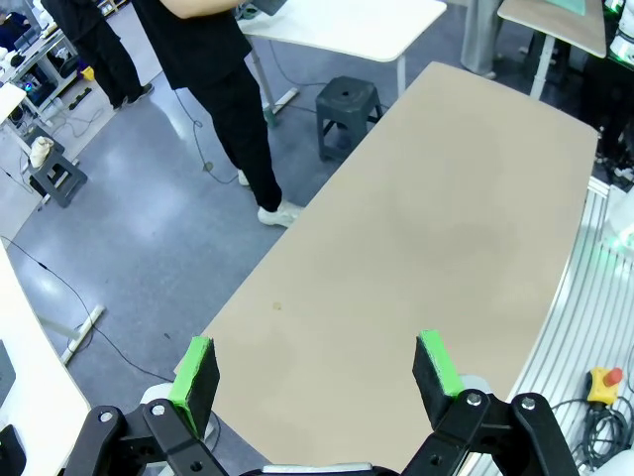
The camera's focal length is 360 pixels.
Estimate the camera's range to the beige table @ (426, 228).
Roughly 77.6 centimeters from the viewpoint.
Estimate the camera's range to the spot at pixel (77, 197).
Roughly 247.3 centimeters from the viewpoint.
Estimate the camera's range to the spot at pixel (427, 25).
Roughly 120.4 centimeters from the viewpoint.
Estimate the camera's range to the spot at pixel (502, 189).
Roughly 78.6 centimeters from the viewpoint.
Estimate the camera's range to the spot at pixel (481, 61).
Roughly 216.7 centimeters from the viewpoint.
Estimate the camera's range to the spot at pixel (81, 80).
Roughly 370.7 centimeters from the viewpoint.
